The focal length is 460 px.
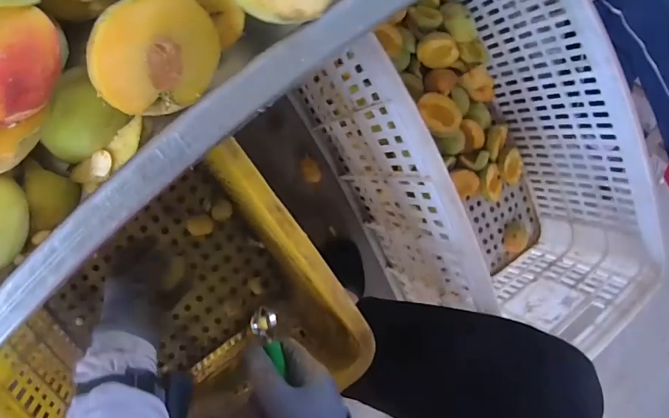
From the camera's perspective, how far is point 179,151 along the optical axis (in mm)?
202

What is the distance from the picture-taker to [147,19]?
7.15 inches

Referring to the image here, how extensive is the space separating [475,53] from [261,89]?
592 mm

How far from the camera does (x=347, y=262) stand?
70.3cm

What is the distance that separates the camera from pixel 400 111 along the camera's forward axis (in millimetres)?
421

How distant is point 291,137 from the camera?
2.122ft

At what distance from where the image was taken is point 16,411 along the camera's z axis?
0.337 metres

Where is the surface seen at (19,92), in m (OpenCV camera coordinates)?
(-0.126, -0.057, 0.154)

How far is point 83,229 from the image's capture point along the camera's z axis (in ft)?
0.619

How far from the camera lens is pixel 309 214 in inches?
26.33

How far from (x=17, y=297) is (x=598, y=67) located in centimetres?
67.6

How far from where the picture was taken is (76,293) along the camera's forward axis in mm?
575

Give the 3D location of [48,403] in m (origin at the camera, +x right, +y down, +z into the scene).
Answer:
(-0.320, 0.214, 0.404)

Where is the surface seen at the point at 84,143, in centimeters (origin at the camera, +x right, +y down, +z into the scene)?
(-12.6, -4.0, 21.1)

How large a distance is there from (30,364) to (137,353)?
0.645 feet
